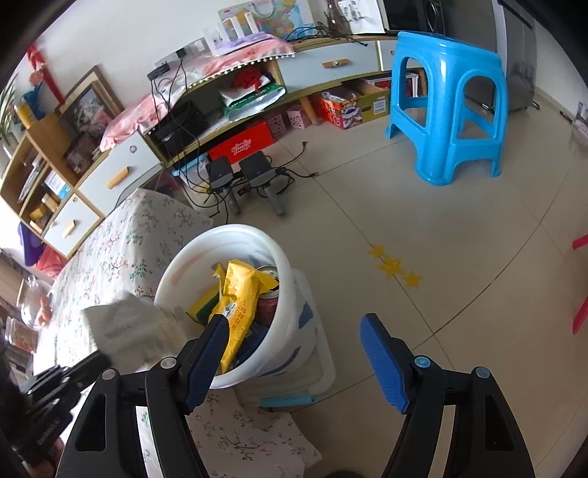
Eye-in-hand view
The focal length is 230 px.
more remote of the surface at column 346, row 96 and the surface at column 307, row 71: the surface at column 346, row 96
the surface at column 154, row 103 camera distance: 0.54 m
the surface at column 352, row 249 depth (from camera): 0.56 m
Euclidean distance the surface at column 346, row 96 to the surface at column 352, row 249: 0.70 m
the surface at column 418, row 200 depth estimate: 0.58 m
